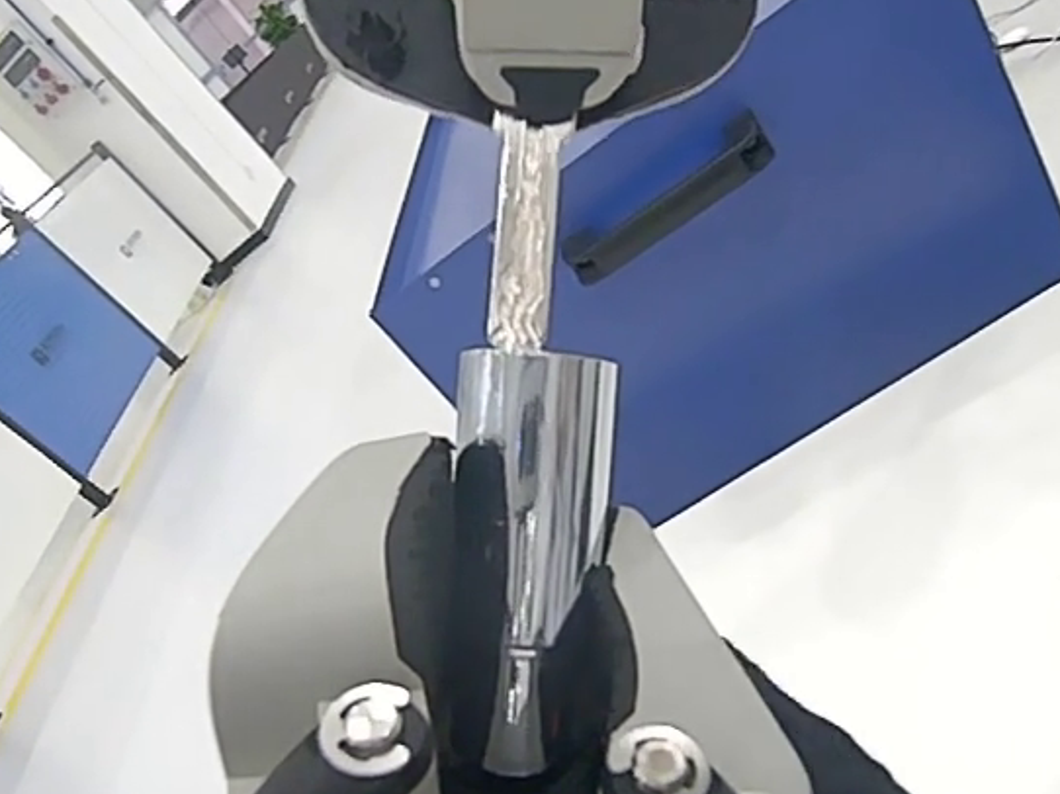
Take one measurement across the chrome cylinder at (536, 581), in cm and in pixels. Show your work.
Real size ≈ 4.9 cm
Edges: (536, 352), (536, 771)
Size in the image = 771 - 352 = 419 px
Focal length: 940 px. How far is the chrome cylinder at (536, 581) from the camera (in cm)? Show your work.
Distance = focal length · real size / size in the image = 940 · 4.9 / 419 = 11.0 cm
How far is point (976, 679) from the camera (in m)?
0.422
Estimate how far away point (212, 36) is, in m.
6.657
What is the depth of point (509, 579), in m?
0.108
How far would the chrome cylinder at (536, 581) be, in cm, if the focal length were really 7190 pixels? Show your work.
Distance = focal length · real size / size in the image = 7190 · 4.9 / 419 = 84.1 cm
